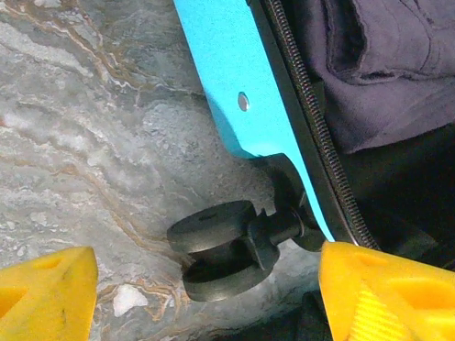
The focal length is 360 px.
Input: How far is the black wheel seen at (x=215, y=243) beyond where the jaws currently end, along the gripper axis, in cm? Just the number.
Output: 8.2
Input: Need the left-right offset of the black wheel seen at (x=215, y=243) wrt the fingertips. (in cm)
Output: 0.6 right
